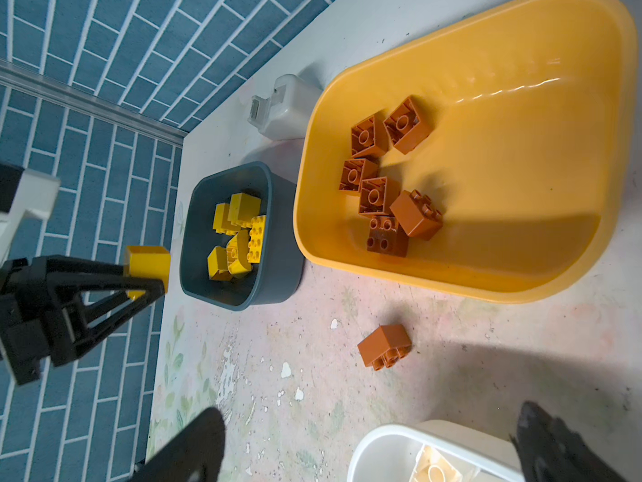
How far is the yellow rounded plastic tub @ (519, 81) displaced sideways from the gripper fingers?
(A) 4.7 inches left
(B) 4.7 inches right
(B) 4.7 inches right
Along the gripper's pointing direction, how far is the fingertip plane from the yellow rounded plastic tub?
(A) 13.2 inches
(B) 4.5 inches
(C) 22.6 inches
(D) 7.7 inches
(D) 7.7 inches
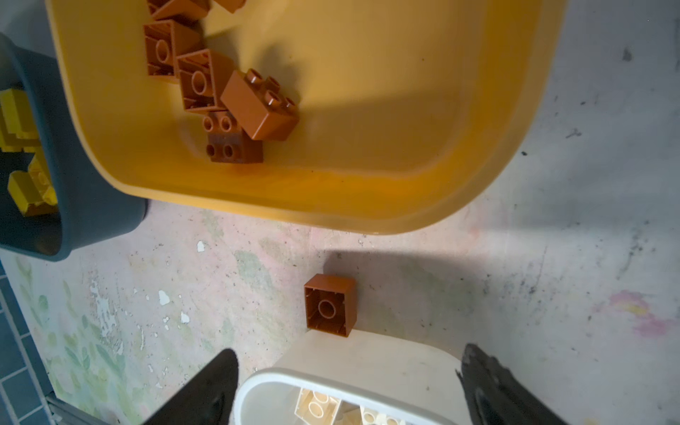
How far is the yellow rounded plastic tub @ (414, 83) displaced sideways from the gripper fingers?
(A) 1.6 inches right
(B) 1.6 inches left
(A) 1.6 inches right
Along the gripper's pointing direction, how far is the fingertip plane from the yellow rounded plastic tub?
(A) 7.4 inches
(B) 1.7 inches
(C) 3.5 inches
(C) 3.5 inches
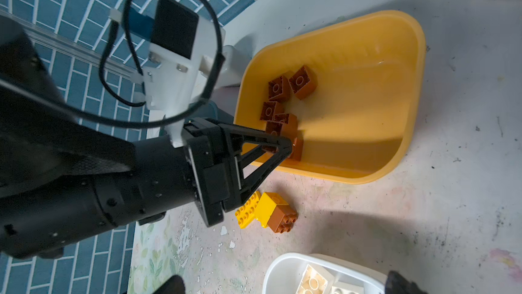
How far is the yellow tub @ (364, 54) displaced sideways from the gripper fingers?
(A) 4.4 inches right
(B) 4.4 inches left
(A) 4.4 inches right
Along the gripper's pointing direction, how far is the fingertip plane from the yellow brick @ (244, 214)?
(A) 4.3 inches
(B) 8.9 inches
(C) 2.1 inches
(B) 8.9 inches
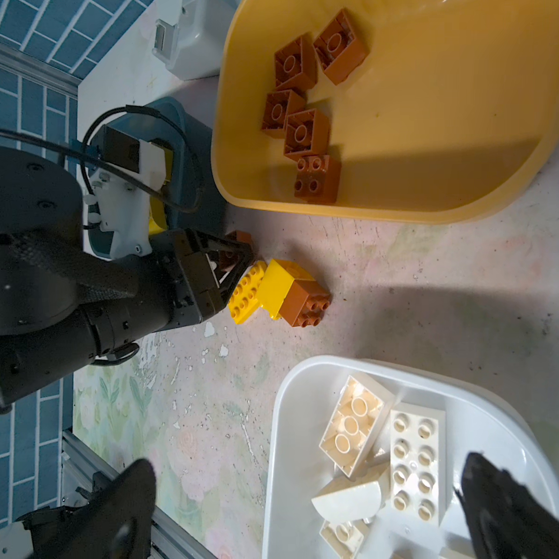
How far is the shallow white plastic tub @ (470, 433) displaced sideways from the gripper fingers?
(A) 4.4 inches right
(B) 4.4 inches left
(A) 4.4 inches right
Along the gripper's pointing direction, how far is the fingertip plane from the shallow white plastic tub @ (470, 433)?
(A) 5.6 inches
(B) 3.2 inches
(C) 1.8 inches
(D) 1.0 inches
(B) 3.2 inches
